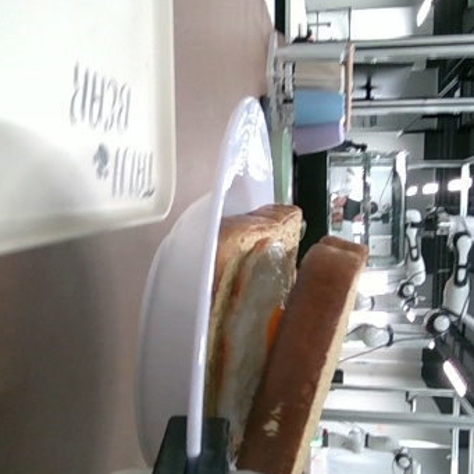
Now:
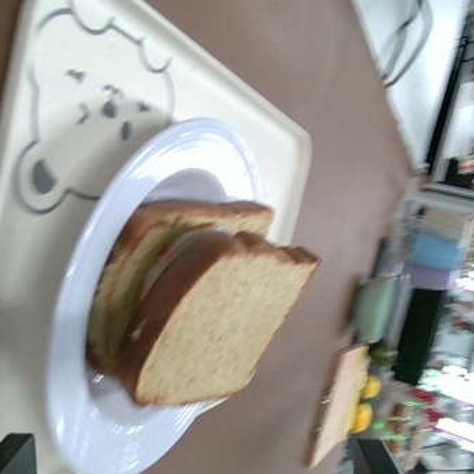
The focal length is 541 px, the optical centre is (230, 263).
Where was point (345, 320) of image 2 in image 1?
hidden
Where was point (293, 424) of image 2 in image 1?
hidden
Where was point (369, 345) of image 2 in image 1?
hidden
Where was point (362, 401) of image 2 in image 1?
hidden
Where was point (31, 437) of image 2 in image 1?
on the gripper
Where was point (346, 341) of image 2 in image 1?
hidden
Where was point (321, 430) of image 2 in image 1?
hidden
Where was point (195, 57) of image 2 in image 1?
out of view
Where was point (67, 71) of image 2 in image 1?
out of view
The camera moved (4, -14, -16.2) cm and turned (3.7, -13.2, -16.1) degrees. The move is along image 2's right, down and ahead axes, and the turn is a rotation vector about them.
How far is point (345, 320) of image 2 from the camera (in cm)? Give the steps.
Match in image 1: hidden, so can't triangulate
Depth by eye ≈ 102.0 cm
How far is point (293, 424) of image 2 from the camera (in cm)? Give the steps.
Match in image 1: hidden, so can't triangulate
Depth by eye ≈ 86.5 cm
